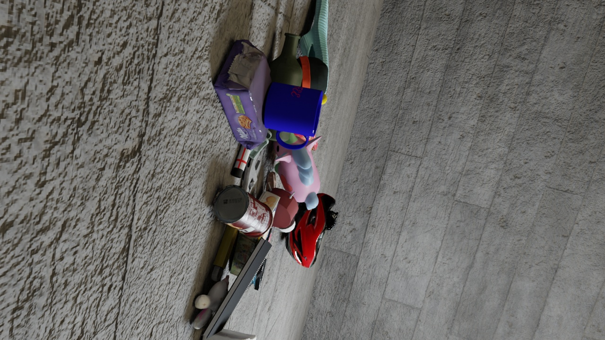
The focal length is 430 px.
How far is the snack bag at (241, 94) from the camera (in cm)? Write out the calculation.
Edge pixels: (245, 39), (240, 143)
Physical size ≈ 17.4 cm
Size in the image = √((245 - 240)² + (143 - 39)²) = 104 px
Distance = focal length · physical size / size in the image = 430 · 17.4 / 104 = 71.9 cm
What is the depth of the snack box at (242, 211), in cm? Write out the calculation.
Edge pixels: (217, 194), (268, 230)
Physical size ≈ 11.5 cm
Size in the image = √((268 - 217)² + (230 - 194)²) = 62 px
Distance = focal length · physical size / size in the image = 430 · 11.5 / 62 = 79.8 cm
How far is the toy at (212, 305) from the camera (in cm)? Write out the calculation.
Edge pixels: (229, 276), (191, 325)
Physical size ≈ 11.9 cm
Size in the image = √((229 - 191)² + (325 - 276)²) = 62 px
Distance = focal length · physical size / size in the image = 430 · 11.9 / 62 = 82.5 cm
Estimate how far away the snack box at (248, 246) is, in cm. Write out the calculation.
Edge pixels: (276, 196), (232, 274)
Physical size ≈ 20.1 cm
Size in the image = √((276 - 232)² + (274 - 196)²) = 90 px
Distance = focal length · physical size / size in the image = 430 · 20.1 / 90 = 96.0 cm
